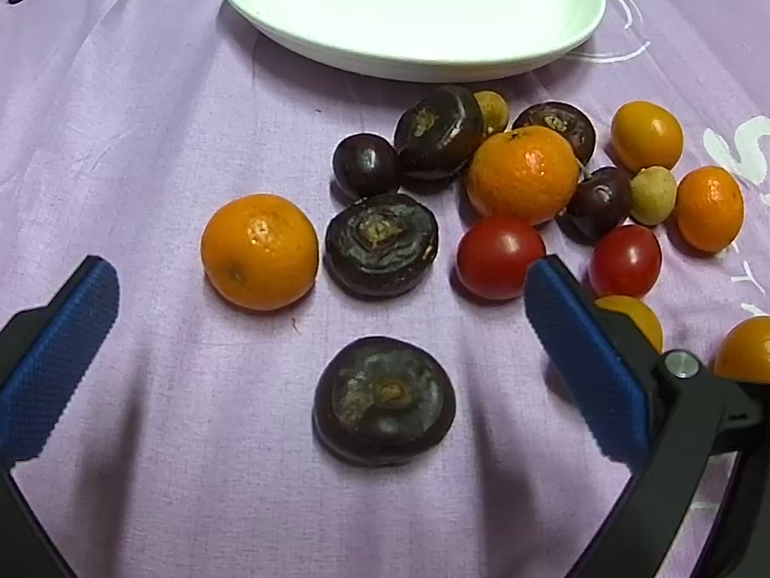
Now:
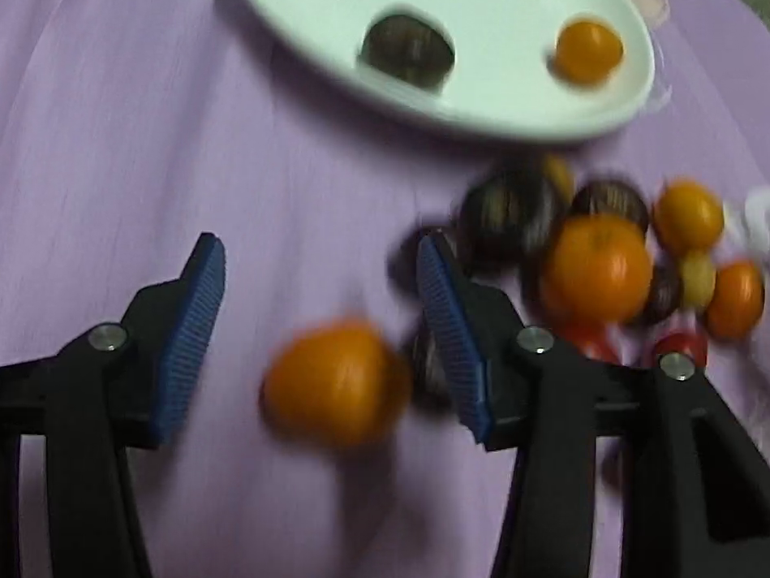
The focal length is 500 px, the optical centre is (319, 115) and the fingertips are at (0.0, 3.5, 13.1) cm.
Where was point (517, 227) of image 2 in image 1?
[432, 134]
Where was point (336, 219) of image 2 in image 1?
[292, 150]
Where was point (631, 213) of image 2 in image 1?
[571, 130]
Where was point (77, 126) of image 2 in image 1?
[106, 103]
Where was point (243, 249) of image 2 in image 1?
[215, 173]
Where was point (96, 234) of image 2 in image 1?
[111, 171]
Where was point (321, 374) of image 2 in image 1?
[240, 226]
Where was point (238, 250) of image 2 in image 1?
[212, 174]
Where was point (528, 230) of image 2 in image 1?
[442, 134]
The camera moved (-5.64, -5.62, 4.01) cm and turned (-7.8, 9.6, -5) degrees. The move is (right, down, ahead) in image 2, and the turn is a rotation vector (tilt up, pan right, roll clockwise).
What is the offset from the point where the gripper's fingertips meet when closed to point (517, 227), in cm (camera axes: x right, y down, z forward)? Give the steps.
In image 1: (432, 134)
Lens distortion: too large to triangulate
Depth ≈ 16.1 cm
Right of the camera ≈ 6.9 cm
Down from the camera ≈ 3.9 cm
Offset = (right, down, depth) − fingertips = (6.9, 3.9, 16.1) − (0.0, 3.5, 13.1) = (6.9, 0.4, 3.0) cm
Would closing now pinch that exact spot? no
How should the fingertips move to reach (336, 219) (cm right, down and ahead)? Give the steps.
In image 1: (292, 150)
Lens distortion: small
With the camera's turn undone = (292, 150) rotated by (7.8, -9.6, 5) degrees = (206, 75)
Shift in y = 75 − 219 = -144 px
Pixels from centre = 75 − 115 = -40 px
Depth = (focal length × move down − pixels from centre × move ahead) ÷ shift = (500 × (-5.62) − (-40) × 4.01) ÷ (-144) = (-2810 − (-160.4)) ÷ (-144) = -2649.6 ÷ (-144) = 18.4 cm
Right of the camera = (x − centre x) × depth ÷ focal length = (336 − 319) × 18.4 ÷ 500 = 0.6 cm
Down from the camera = (y − centre y) × depth ÷ focal length = (219 − 115) × 18.4 ÷ 500 = 3.8 cm
Offset = (right, down, depth) − fingertips = (0.6, 3.8, 18.4) − (0.0, 3.5, 13.1) = (0.6, 0.3, 5.3) cm
Would closing now pinch that exact spot? no
